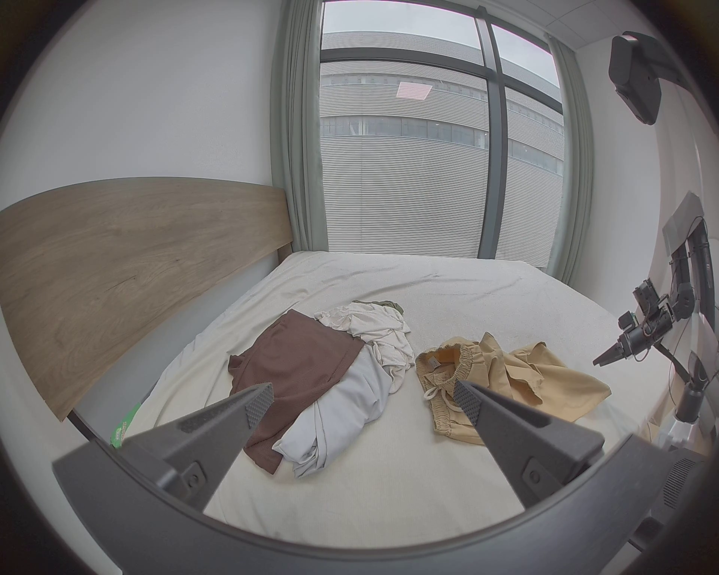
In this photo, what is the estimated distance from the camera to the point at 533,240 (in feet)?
4.48

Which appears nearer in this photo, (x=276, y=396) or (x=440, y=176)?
(x=276, y=396)

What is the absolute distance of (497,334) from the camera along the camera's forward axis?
21.16 inches

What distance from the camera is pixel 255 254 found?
2.930 feet

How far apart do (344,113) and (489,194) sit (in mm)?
1309

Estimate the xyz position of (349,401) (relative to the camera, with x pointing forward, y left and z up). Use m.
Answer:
(0.313, 0.019, -0.201)

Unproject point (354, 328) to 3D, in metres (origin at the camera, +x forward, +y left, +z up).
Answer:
(0.511, 0.017, -0.109)

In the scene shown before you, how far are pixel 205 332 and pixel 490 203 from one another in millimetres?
1948

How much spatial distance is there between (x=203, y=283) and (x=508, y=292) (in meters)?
1.29

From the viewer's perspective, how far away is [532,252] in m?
1.41

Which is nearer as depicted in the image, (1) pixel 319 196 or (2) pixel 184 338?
(2) pixel 184 338

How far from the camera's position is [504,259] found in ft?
4.77

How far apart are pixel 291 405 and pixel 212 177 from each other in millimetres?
893

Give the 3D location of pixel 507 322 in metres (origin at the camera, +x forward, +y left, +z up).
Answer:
(0.592, -0.532, -0.125)

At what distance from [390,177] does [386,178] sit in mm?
30

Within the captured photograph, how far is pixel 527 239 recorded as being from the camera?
1365 millimetres

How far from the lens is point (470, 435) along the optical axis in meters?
0.26

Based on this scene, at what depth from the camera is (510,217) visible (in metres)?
1.31

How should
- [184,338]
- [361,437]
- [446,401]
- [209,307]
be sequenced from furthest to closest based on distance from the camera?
[209,307] > [184,338] > [446,401] > [361,437]

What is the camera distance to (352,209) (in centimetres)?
142.4

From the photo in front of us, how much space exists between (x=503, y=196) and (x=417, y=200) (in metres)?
0.71

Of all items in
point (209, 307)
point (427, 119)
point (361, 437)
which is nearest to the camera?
point (361, 437)

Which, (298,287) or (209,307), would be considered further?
(298,287)
